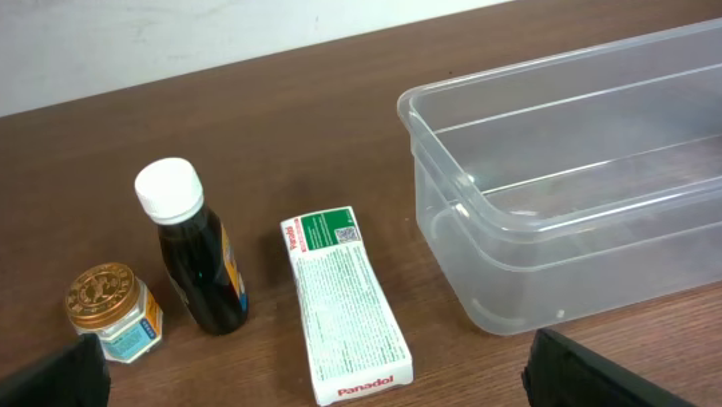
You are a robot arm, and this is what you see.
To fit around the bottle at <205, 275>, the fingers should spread 0.03 m.
